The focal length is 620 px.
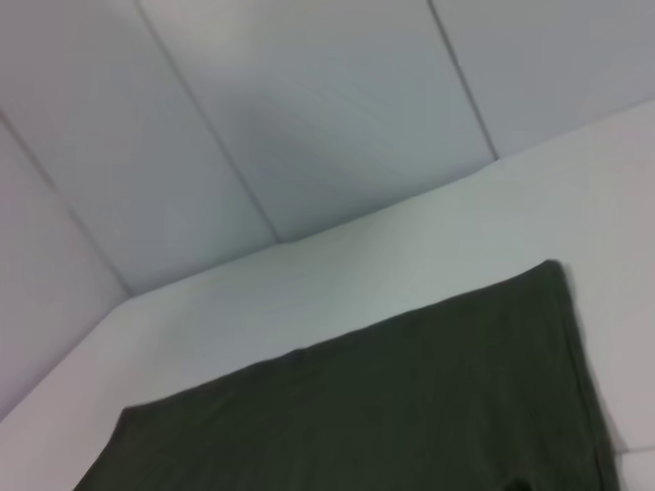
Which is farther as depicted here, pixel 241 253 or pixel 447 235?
pixel 241 253

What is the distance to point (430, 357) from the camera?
1.762 ft

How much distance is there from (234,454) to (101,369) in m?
0.47

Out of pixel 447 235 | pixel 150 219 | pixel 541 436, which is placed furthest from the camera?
pixel 150 219

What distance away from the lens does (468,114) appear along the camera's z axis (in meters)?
0.88

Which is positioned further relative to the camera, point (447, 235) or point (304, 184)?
point (304, 184)

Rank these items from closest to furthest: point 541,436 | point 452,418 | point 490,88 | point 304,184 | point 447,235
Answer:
point 541,436 < point 452,418 < point 447,235 < point 490,88 < point 304,184

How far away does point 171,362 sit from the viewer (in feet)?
2.71

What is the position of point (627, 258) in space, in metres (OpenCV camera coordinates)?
(0.249, 0.009, 0.530)

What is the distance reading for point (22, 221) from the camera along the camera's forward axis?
109.9cm

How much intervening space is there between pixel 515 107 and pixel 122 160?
656mm

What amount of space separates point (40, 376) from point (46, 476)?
1.269 feet

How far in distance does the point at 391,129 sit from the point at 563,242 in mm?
380

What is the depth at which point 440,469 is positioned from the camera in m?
0.41

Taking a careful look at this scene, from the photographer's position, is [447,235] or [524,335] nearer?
[524,335]

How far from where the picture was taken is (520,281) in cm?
57.6

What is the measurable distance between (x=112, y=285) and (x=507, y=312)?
899mm

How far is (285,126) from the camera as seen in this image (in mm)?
957

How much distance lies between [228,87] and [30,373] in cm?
57.9

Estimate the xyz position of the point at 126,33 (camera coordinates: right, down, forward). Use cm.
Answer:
(-31.6, -32.8, 95.8)

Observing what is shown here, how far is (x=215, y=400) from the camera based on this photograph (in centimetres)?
66.5

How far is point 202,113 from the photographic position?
98.8cm

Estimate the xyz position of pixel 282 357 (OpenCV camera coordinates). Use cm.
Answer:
(-5.5, 11.9, 67.3)
